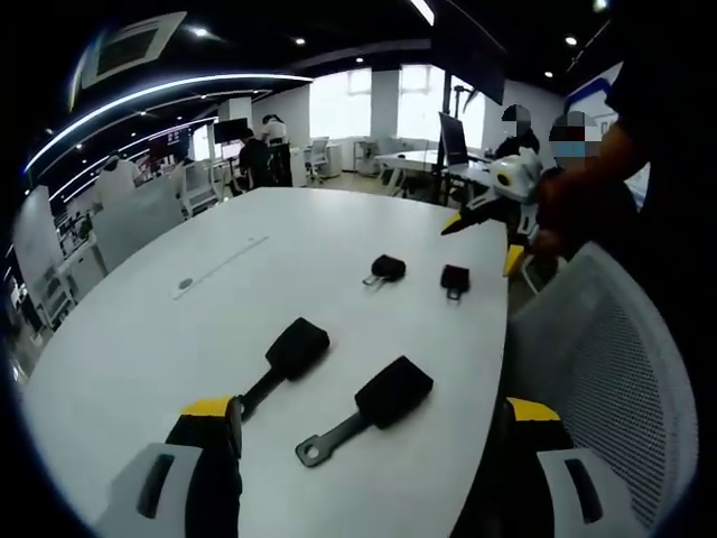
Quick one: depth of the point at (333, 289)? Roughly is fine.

roughly 40 centimeters

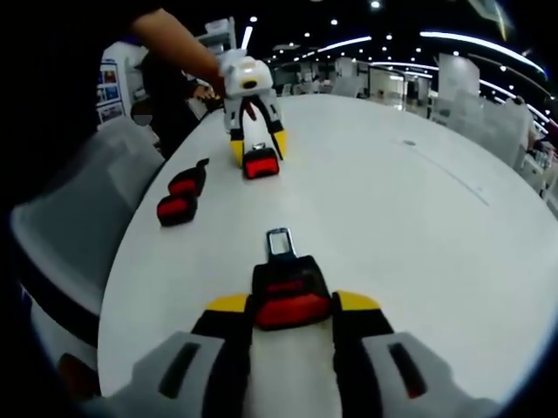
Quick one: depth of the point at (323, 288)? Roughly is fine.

roughly 11 centimeters

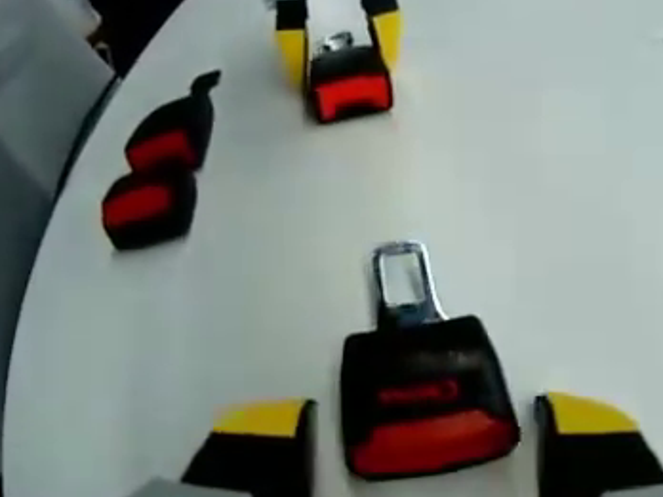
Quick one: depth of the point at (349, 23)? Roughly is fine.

roughly 37 centimeters

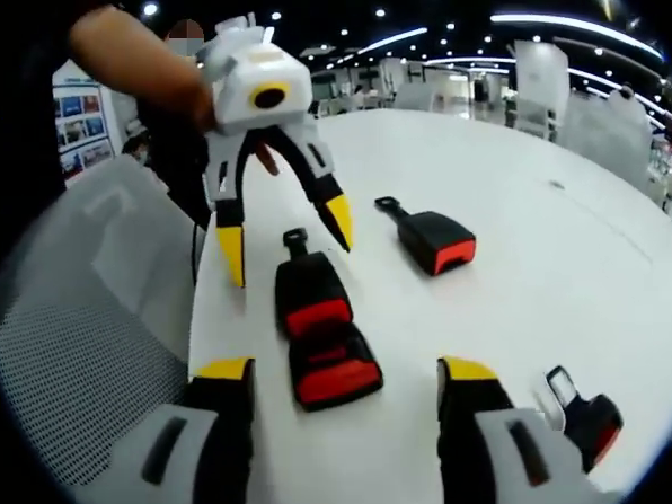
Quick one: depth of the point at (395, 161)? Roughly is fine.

roughly 45 centimeters

